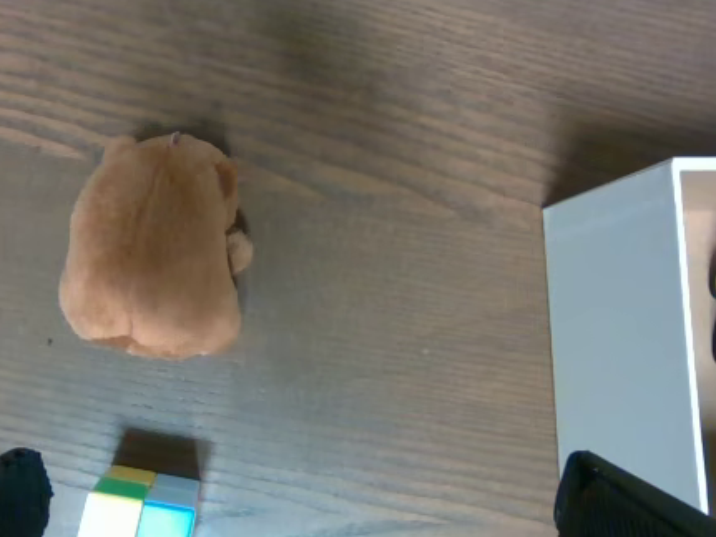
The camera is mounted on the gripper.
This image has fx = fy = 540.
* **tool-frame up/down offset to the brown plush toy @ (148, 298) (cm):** 3.2 down
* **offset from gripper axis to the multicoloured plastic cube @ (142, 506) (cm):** 7.2 left / 13.2 down
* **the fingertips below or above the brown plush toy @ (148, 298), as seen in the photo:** below
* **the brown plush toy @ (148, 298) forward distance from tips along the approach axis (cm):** 13.2
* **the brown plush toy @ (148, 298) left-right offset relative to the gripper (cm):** 6.2 left
